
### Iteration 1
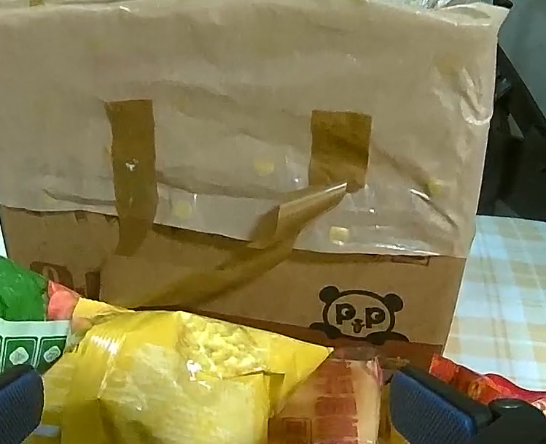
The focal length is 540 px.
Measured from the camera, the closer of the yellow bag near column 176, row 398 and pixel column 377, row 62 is the yellow bag near column 176, row 398.
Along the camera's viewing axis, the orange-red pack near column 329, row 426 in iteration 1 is 23 centimeters out.

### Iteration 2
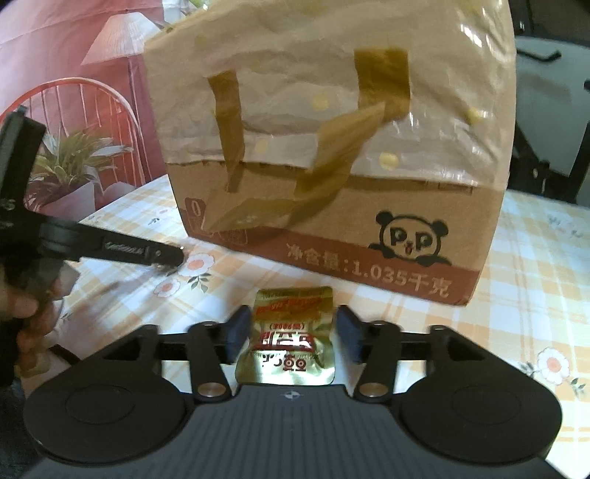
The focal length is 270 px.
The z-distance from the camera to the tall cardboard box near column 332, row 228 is 19 centimeters.
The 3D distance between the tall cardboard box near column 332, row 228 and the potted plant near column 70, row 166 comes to 56 centimeters.
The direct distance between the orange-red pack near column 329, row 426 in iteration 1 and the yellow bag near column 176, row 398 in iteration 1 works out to 9 centimeters.
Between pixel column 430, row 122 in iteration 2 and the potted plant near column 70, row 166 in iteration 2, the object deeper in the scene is the potted plant near column 70, row 166 in iteration 2.
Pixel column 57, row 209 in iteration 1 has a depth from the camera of 31 centimeters.
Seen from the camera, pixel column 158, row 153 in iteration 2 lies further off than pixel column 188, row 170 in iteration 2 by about 35 centimeters.
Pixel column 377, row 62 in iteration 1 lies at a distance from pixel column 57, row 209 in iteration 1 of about 21 centimeters.
